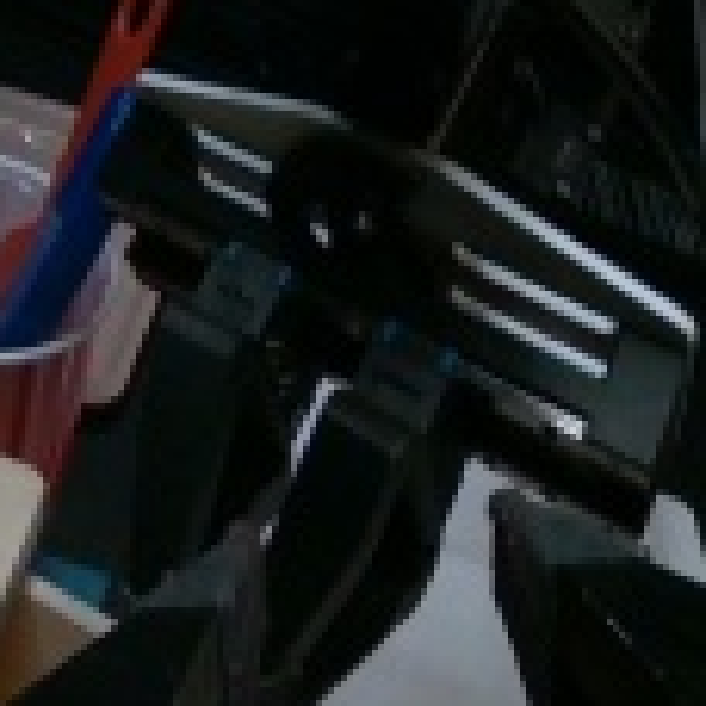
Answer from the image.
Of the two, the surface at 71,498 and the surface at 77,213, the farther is the surface at 71,498.
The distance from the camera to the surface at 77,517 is 42.1 cm.
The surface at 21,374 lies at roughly 30.3 cm from the camera.
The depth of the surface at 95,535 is 41.7 cm.
